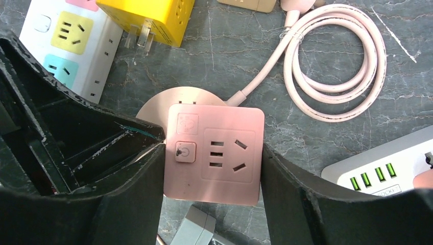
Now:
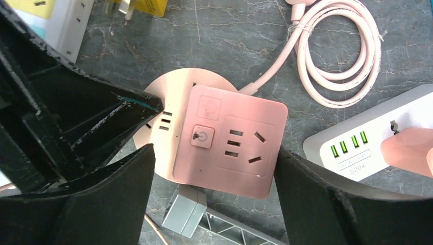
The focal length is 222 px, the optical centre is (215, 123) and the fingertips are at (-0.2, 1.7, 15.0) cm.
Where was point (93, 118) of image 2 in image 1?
[95, 146]
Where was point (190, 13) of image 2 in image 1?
[205, 42]
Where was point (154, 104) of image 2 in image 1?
[156, 133]
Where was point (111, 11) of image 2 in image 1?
[133, 44]
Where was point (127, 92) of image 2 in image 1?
[130, 122]
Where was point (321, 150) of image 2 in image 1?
[339, 181]
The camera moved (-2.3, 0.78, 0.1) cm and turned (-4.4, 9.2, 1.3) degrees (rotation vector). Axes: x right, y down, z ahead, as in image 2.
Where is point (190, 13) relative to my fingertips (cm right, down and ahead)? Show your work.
In image 1: (205, 42)
Lens distortion: small
Corrected for the turn = (205, 42) rotated by (4.4, -9.2, -1.3) degrees = (166, 21)
Disparity in x = 166 − 190 = -24 px
Pixels from centre = 166 − 215 = -49 px
Depth = (focal length × move right − pixels from centre × move ahead) / disparity = (222 × (-2.3) − (-49) × 0.1) / (-24) = (-510.6 − (-4.9)) / (-24) = -505.7 / (-24) = 21.1 cm
Right of the camera = (x − centre x) × depth / focal length = (190 − 215) × 21.1 / 222 = -2.4 cm
Down from the camera = (y − centre y) × depth / focal length = (13 − 123) × 21.1 / 222 = -10.5 cm
Offset = (right, down, depth) − fingertips = (-2.4, -10.5, 21.1) − (-0.2, 1.7, 15.0) = (-2.2, -12.2, 6.1) cm
Would the fingertips close on that exact spot? no
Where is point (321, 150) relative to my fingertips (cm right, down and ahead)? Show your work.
In image 1: (339, 181)
Lens distortion: small
Corrected for the turn = (339, 181) rotated by (4.4, -9.2, -1.3) degrees = (295, 157)
Disparity in x = 295 − 321 = -26 px
Pixels from centre = 295 − 215 = 80 px
Depth = (focal length × move right − pixels from centre × move ahead) / disparity = (222 × (-2.3) − 80 × 0.1) / (-26) = (-510.6 − 8) / (-26) = -518.6 / (-26) = 19.9 cm
Right of the camera = (x − centre x) × depth / focal length = (321 − 215) × 19.9 / 222 = 9.5 cm
Down from the camera = (y − centre y) × depth / focal length = (150 − 123) × 19.9 / 222 = 2.4 cm
Offset = (right, down, depth) − fingertips = (9.5, 2.4, 19.9) − (-0.2, 1.7, 15.0) = (9.7, 0.7, 4.9) cm
Would the fingertips close on that exact spot? no
